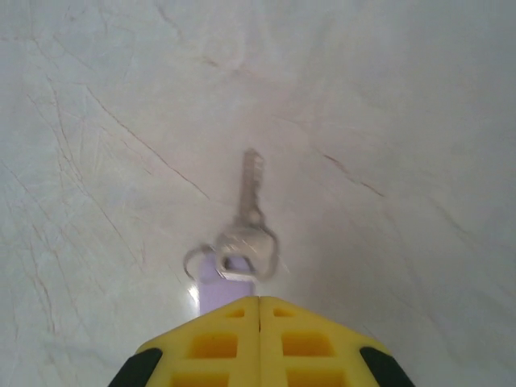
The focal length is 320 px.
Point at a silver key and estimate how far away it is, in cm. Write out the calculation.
Pixel: (247, 239)
Edge pixels: (246, 151), (246, 280)
Apparent size = 280 - 151 = 129 px
Real size ≈ 5.3 cm
Distance from the camera = focal length · real size / apparent size = 320 · 5.3 / 129 = 13.1 cm
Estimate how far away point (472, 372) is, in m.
0.105
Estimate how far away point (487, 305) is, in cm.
10.6
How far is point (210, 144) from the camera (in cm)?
13.8
